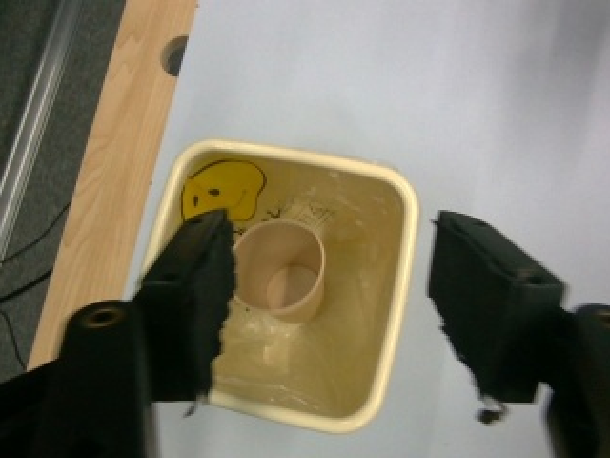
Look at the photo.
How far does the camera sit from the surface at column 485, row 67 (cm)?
Somewhere near 40.3 centimetres.
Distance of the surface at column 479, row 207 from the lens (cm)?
The depth is 38.5 centimetres.
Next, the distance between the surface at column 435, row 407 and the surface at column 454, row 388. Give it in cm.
Around 2.4 centimetres, point to point.
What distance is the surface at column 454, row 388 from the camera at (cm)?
The depth is 36.4 centimetres.
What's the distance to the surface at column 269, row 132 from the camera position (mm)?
Maybe 416 millimetres.
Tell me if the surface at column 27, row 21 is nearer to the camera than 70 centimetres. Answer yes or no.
no
